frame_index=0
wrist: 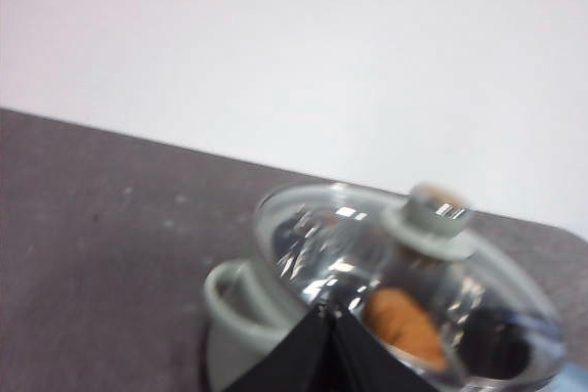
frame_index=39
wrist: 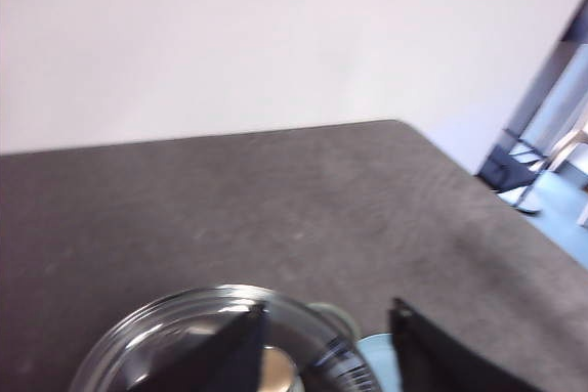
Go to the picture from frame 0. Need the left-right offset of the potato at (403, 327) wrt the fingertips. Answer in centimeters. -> Right: 5 cm
